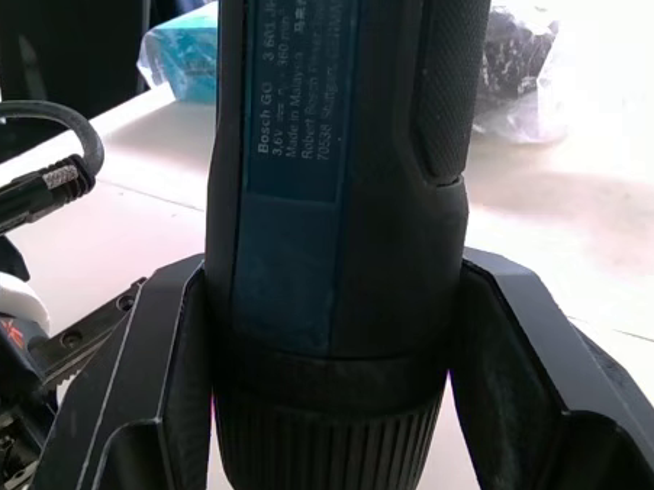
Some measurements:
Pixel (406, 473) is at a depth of 0.087 m.
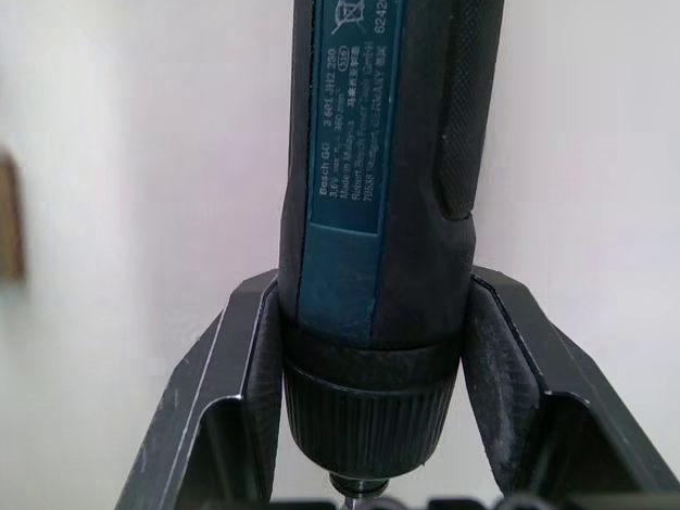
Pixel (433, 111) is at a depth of 0.063 m.
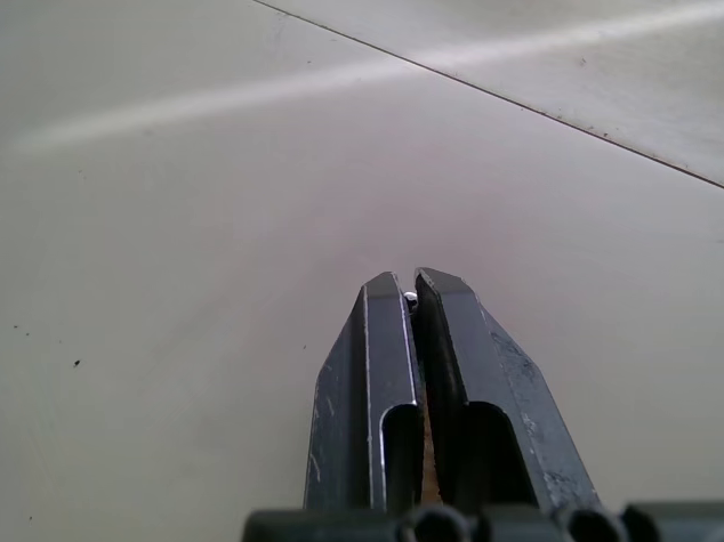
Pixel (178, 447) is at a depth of 0.098 m.
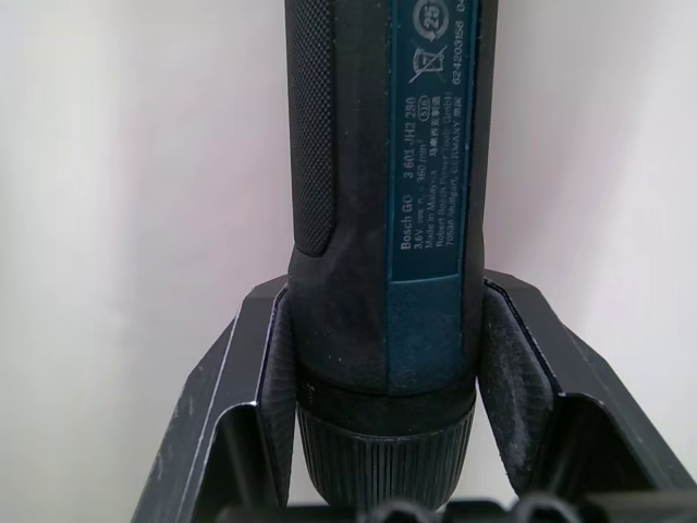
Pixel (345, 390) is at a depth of 0.074 m.
